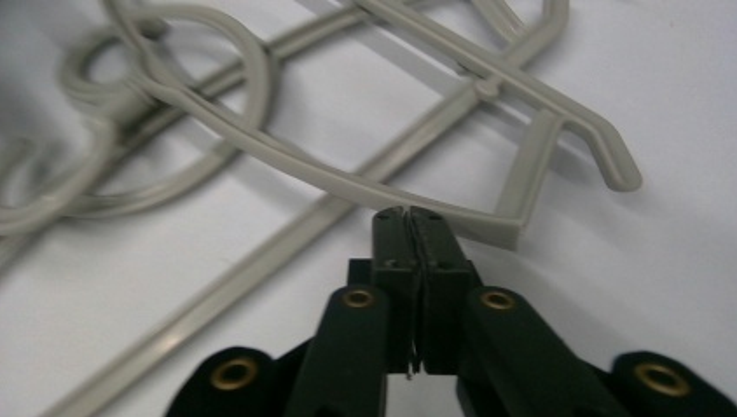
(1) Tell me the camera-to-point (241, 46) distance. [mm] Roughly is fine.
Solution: 188 mm
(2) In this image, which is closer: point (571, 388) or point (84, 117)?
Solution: point (571, 388)
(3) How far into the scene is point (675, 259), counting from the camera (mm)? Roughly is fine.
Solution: 126 mm
